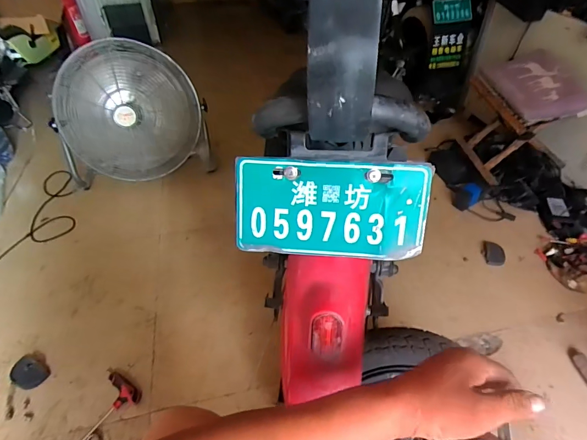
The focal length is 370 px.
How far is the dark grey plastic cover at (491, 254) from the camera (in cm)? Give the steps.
Edges: (493, 242), (493, 265)
Physical size: about 7.7 cm
Size in the image = 265 - 242 = 23 px
Depth = focal length * physical size / size in the image = 370 * 7.7 / 23 = 123.9 cm
